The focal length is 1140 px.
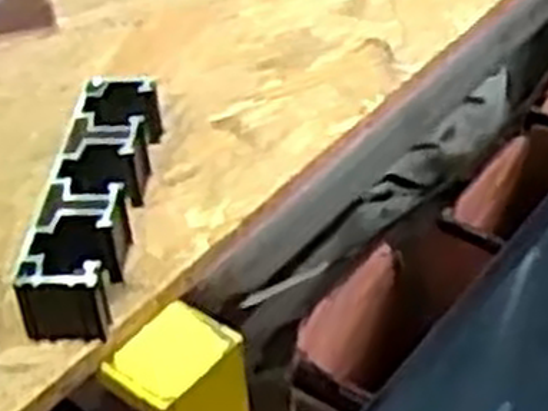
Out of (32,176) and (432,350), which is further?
(32,176)

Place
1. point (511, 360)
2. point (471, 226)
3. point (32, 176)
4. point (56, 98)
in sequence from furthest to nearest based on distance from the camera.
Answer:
point (471, 226) → point (56, 98) → point (32, 176) → point (511, 360)

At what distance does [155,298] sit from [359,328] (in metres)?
0.586

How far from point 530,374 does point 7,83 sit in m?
0.314

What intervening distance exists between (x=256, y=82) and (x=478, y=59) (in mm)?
132

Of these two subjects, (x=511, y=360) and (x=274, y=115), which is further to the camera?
(x=274, y=115)

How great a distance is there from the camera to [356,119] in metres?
0.541

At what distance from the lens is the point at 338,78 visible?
0.569 m

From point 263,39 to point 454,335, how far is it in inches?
9.13

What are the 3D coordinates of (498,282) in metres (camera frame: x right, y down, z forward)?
(0.087, 0.030, 0.440)

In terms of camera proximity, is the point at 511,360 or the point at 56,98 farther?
the point at 56,98

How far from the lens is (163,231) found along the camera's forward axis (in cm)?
48.8

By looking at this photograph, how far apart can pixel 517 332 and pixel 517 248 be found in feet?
0.139

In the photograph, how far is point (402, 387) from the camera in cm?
40.5

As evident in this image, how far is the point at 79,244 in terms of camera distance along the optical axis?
444 millimetres

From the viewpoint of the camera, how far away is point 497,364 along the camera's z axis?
41.1cm

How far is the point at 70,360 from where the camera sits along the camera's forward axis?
0.431 m

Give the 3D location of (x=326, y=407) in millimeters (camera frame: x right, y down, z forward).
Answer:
(45, 171, 981)

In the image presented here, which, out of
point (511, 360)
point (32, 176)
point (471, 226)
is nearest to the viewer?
point (511, 360)

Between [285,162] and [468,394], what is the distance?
0.156 meters

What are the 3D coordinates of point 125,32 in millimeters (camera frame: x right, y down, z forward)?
(-81, -94, 615)

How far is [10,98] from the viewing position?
1.888 feet

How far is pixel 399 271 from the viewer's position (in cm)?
109.1
